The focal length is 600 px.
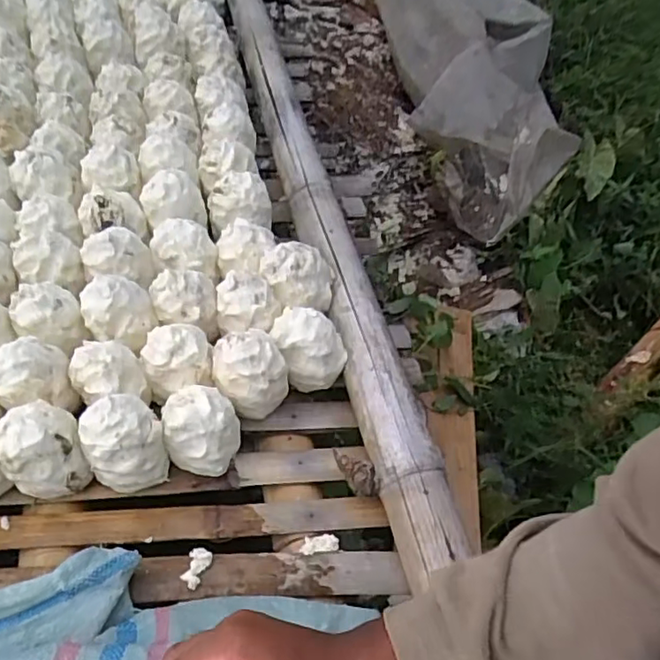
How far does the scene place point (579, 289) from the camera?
2187 mm

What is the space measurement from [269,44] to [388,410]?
2.454 feet

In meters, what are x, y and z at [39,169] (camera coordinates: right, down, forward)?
(-0.400, -0.218, 0.820)

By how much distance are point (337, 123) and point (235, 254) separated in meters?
1.892

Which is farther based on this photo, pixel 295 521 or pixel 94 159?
pixel 94 159

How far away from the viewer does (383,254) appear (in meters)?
2.058

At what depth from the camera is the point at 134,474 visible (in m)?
0.609

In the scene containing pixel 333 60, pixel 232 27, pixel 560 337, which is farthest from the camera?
pixel 333 60

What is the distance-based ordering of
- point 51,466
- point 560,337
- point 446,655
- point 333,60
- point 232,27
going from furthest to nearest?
1. point 333,60
2. point 560,337
3. point 232,27
4. point 51,466
5. point 446,655

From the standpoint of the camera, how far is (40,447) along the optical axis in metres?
0.566

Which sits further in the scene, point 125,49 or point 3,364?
point 125,49

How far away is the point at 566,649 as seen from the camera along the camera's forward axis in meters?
0.335

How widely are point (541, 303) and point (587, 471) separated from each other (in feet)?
2.050

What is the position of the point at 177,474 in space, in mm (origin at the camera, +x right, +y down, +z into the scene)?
(-176, 166, 662)

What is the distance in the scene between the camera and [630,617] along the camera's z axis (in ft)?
1.086

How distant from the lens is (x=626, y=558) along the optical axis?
327 mm

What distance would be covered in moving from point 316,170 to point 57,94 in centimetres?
42.5

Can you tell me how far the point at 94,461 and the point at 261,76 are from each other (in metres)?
0.746

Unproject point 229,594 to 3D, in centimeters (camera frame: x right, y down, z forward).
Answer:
(-10.3, 27.1, 58.0)

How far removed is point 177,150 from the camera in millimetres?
873

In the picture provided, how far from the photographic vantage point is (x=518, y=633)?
0.334 metres

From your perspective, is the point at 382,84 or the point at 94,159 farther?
the point at 382,84

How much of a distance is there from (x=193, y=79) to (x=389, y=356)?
0.632 metres
